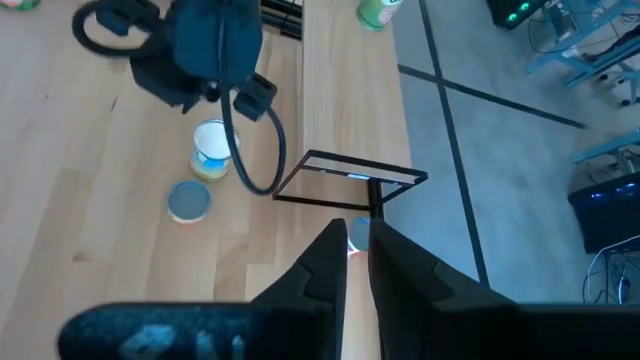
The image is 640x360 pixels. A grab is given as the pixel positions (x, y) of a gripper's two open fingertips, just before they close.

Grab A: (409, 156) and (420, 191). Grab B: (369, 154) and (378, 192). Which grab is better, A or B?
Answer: B

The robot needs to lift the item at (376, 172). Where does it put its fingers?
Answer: [[364, 156], [365, 185]]

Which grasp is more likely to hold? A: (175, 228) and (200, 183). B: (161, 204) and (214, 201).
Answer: B

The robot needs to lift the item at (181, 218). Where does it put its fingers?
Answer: [[160, 200], [215, 209]]

